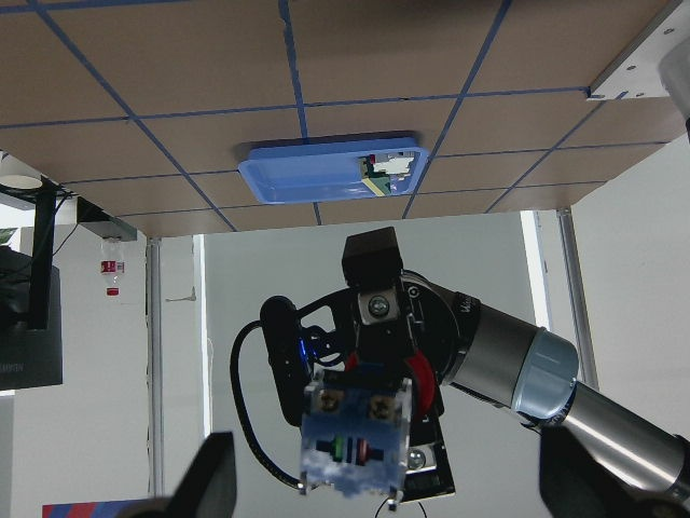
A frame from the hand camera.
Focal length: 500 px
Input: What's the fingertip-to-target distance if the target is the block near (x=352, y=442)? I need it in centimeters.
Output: 2.4
